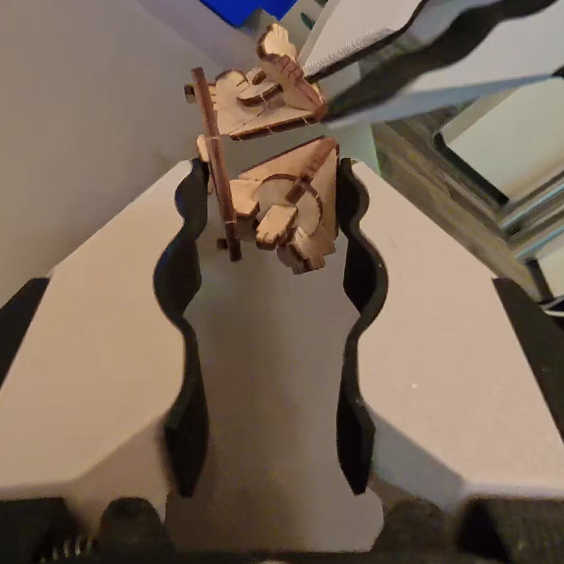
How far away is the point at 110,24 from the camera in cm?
27.9

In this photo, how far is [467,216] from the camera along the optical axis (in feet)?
9.080

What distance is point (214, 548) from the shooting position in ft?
0.575

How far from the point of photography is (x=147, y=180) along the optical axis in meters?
0.237

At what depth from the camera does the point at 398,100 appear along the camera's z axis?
0.136 metres

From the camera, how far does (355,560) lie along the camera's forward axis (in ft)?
0.186

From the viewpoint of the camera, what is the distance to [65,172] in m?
0.208
